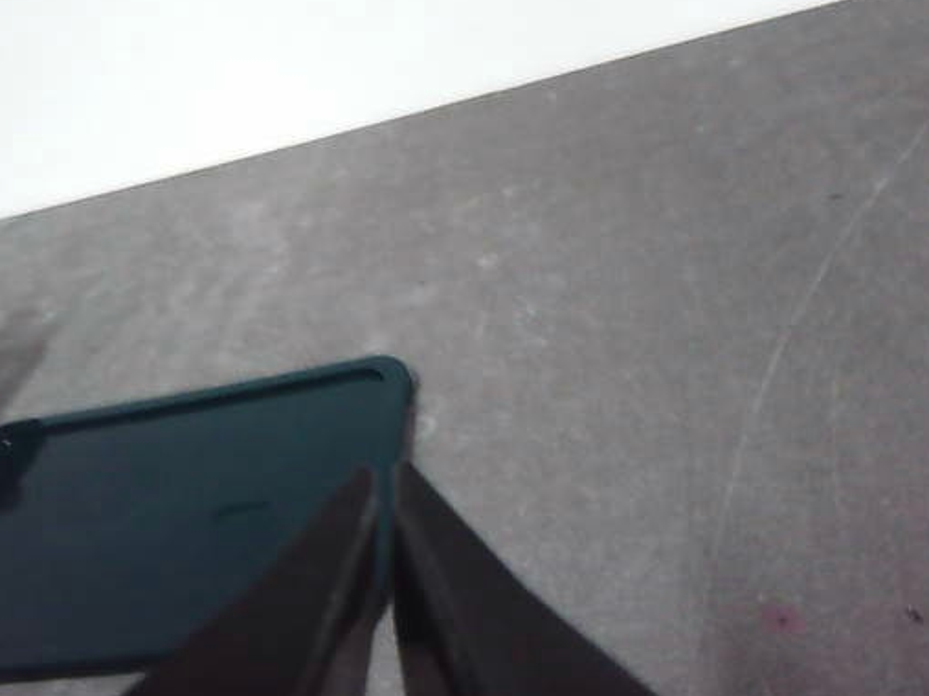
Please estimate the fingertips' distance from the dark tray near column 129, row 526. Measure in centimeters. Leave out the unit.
29.7
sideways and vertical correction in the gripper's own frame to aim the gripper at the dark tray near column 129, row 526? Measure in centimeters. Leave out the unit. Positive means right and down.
(-11.7, 16.8)
